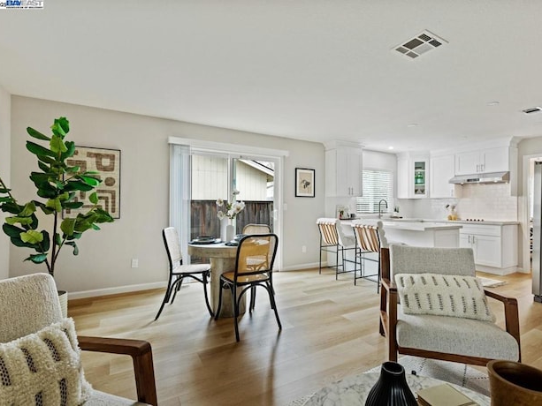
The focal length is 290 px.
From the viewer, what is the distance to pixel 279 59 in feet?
8.02

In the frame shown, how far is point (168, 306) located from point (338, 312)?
76.9 inches

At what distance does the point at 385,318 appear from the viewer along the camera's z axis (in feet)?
7.28

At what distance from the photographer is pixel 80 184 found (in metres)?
2.24

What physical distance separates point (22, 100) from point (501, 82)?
5.16 metres

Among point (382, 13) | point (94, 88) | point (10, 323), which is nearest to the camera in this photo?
point (10, 323)

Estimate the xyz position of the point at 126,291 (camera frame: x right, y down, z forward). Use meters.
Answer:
(-1.94, 1.20, 3.94)

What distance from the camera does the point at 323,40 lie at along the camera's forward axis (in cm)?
215

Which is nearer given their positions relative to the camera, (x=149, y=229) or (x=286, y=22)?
(x=286, y=22)

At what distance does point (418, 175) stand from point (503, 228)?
6.52 feet

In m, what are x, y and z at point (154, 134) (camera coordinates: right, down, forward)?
(-1.66, -0.97, 4.15)

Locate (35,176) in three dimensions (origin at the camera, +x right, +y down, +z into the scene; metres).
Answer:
(-1.70, -0.19, 2.12)

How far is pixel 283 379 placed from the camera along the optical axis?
2.00m

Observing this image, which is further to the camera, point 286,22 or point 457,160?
point 457,160

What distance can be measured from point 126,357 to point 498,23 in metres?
3.59

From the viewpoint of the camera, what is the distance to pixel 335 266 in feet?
18.2

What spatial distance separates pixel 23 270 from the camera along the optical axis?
339 cm

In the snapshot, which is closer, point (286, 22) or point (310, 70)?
point (286, 22)

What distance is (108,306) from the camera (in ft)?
11.2

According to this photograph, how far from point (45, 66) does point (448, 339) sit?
381 centimetres

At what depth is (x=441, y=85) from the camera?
2922 millimetres

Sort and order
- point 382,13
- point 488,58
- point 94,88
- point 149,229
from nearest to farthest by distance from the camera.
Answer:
point 382,13
point 488,58
point 94,88
point 149,229

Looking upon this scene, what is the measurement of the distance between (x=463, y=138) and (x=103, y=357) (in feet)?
19.7
